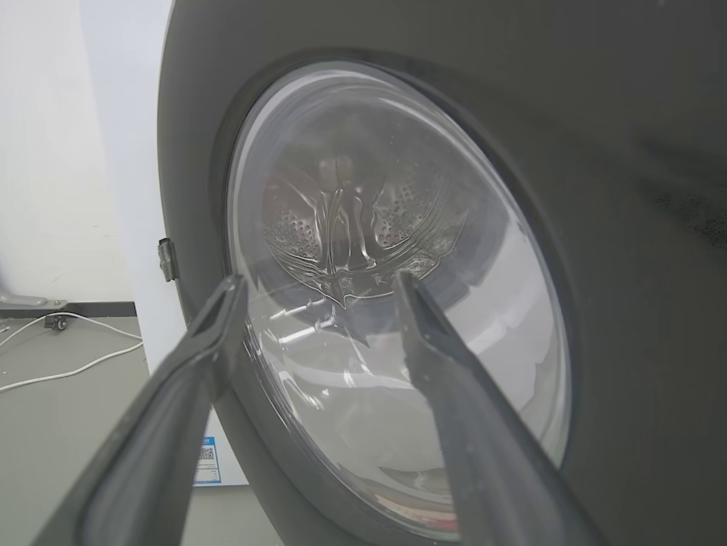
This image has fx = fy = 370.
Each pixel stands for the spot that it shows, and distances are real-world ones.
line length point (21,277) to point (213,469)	88.9 cm
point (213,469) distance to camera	58.1 cm
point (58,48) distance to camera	74.1 cm
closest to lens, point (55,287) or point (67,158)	Point (67,158)
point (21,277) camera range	96.0 cm
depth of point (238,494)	61.5 cm
